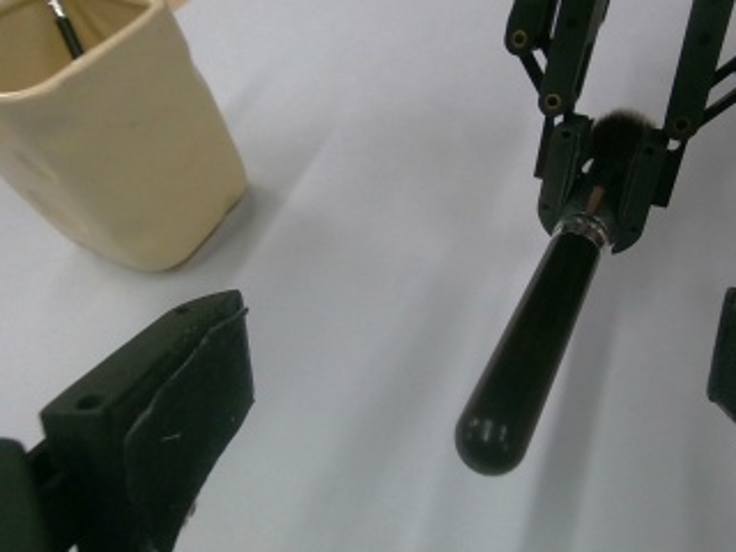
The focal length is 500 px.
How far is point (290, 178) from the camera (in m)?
0.297
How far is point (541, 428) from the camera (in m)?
0.203
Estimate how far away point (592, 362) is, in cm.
21.9
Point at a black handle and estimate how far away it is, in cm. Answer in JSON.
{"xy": [500, 417], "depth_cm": 11.0}
